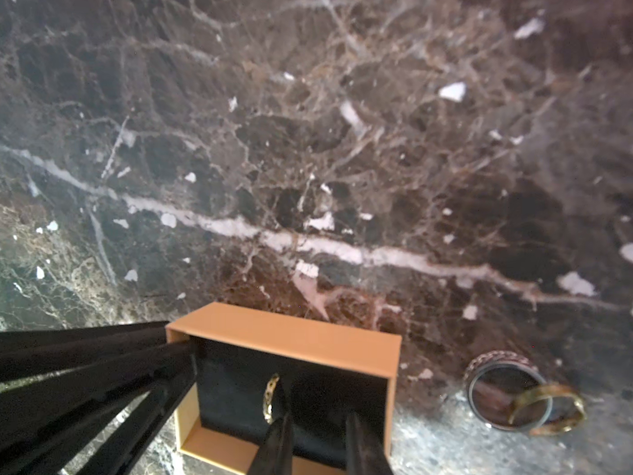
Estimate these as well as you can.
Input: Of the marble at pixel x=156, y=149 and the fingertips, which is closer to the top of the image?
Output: the marble at pixel x=156, y=149
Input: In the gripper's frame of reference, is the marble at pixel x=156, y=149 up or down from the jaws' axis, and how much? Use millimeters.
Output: up by 71
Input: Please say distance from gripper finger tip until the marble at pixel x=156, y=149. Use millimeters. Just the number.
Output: 116
